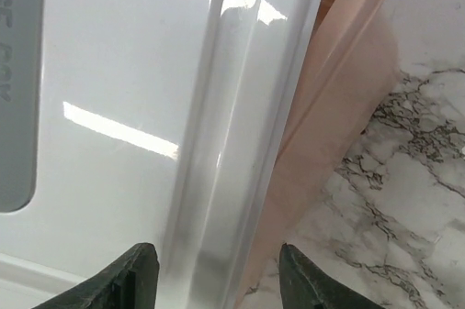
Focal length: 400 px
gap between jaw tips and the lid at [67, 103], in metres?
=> 0.079 m away.
